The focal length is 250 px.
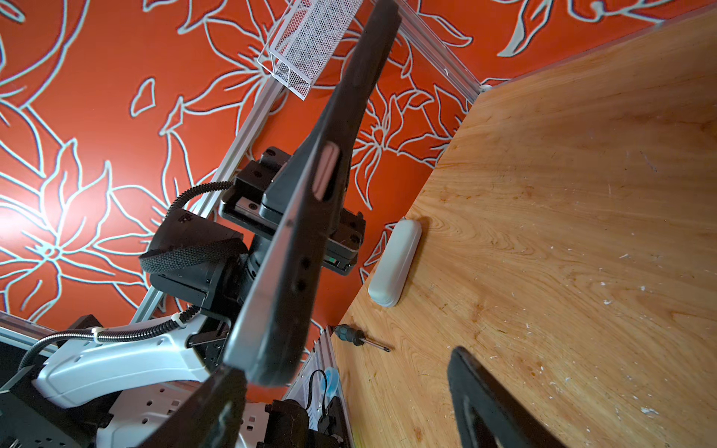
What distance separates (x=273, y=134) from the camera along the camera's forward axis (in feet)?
1.99

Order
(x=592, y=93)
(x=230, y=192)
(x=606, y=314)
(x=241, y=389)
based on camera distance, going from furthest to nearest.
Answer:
(x=592, y=93) > (x=606, y=314) > (x=230, y=192) > (x=241, y=389)

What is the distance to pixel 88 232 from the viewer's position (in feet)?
1.81

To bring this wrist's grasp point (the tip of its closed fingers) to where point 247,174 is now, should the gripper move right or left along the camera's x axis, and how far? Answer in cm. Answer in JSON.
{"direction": "left", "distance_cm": 8.1}

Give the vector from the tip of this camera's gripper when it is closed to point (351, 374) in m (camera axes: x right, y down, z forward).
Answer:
(0.001, 0.249, 0.421)

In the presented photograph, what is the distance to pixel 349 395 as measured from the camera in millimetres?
489

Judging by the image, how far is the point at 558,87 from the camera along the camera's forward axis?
0.43 meters

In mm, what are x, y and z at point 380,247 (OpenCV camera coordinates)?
(84, 77, 724)

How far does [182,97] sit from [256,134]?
0.16 metres

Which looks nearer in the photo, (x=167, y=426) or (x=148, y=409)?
(x=167, y=426)

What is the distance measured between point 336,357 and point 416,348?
0.26 metres

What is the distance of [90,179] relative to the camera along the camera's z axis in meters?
0.54

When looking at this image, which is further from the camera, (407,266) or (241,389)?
(407,266)

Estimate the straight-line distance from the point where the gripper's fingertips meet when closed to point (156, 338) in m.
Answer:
0.26

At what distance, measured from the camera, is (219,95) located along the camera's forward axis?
22.18 inches

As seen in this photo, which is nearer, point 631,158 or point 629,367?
point 629,367

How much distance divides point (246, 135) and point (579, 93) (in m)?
0.62

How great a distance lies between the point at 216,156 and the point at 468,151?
1.892 feet

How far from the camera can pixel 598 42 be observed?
0.42 m

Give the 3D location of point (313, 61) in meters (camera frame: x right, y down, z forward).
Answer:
(-0.070, -0.269, 0.461)

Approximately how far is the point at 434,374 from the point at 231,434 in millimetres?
347

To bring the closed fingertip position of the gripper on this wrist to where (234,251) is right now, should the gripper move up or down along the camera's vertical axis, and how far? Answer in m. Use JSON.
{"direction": "up", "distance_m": 0.023}

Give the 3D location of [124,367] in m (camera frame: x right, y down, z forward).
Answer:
(-0.228, 0.140, 0.252)

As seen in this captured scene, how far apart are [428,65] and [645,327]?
2.127 ft

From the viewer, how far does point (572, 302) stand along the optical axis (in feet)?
0.86

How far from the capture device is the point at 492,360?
300mm

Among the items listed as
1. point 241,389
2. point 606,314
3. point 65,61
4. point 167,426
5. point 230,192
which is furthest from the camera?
point 65,61
